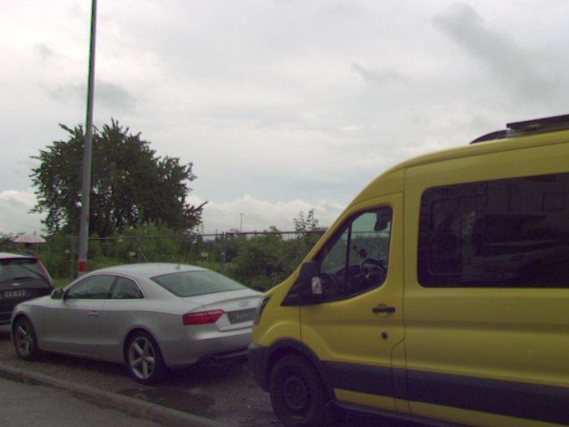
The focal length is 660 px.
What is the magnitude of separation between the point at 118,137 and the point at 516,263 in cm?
4820

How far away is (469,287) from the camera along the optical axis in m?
4.58

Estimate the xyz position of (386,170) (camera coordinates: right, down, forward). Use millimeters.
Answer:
(814, -328, 5219)

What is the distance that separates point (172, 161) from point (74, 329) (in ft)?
159

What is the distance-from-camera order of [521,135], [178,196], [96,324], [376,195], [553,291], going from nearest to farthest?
[553,291], [521,135], [376,195], [96,324], [178,196]

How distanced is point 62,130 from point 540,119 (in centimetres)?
5213

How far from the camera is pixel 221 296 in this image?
26.5 feet

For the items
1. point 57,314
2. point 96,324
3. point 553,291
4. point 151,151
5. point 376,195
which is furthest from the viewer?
point 151,151

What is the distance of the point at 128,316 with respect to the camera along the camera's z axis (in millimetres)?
8177

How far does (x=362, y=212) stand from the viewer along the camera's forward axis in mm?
5408

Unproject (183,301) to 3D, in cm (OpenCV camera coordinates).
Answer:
(-119, 102, 793)

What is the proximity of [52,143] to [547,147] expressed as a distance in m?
51.2

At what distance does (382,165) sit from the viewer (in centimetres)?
522

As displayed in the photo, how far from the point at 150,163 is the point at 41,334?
4816 centimetres

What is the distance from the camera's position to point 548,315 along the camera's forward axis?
4.13m

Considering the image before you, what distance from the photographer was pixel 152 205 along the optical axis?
165ft

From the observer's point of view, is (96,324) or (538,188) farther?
(96,324)

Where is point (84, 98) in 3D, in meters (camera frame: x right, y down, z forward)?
(-3.66, -2.06, 12.54)

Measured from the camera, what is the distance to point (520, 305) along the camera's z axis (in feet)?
14.0

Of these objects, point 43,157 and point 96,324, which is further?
point 43,157

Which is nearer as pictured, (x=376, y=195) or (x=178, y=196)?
(x=376, y=195)

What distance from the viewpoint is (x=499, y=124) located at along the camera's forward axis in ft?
15.1

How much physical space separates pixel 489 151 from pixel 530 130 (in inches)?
12.2
